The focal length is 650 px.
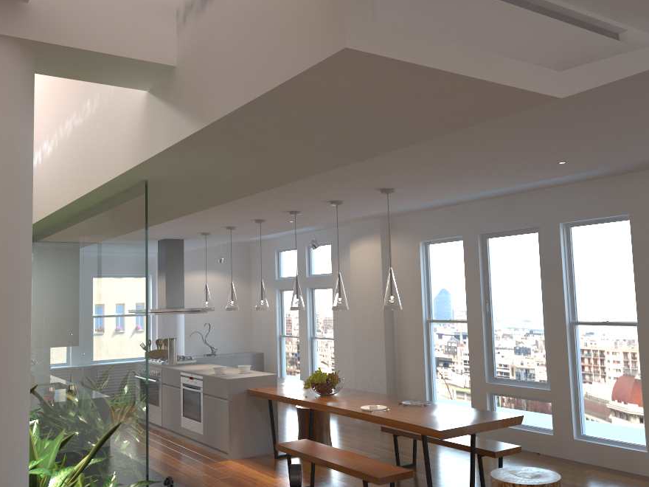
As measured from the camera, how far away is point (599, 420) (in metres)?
6.33

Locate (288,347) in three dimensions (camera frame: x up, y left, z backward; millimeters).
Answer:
(-1754, 603, -11017)

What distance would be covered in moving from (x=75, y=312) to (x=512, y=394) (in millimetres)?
4718

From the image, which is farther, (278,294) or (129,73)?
(278,294)

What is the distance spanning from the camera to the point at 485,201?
7444 millimetres

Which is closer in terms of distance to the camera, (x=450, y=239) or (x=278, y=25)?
(x=278, y=25)

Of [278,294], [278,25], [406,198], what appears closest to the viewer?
[278,25]

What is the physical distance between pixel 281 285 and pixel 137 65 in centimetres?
867

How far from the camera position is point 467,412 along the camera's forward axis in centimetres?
528

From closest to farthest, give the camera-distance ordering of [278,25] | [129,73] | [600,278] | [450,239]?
[278,25] < [129,73] < [600,278] < [450,239]

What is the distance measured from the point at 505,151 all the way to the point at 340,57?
2.64 metres

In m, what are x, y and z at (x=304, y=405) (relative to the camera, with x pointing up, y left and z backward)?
(-1.51, 0.19, -6.13)

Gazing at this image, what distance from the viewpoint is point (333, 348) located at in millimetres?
9950

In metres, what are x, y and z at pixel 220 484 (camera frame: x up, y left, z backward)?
(-2.18, 0.94, -5.93)

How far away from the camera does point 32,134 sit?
2.36 m

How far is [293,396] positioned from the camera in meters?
6.38

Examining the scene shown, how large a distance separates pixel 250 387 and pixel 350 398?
134cm

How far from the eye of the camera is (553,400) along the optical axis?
21.8ft

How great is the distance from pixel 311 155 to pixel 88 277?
2.00m

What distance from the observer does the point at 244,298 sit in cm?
1190

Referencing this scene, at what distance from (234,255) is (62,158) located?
25.3ft

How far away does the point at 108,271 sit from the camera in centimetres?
379

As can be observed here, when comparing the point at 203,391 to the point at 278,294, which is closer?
the point at 203,391
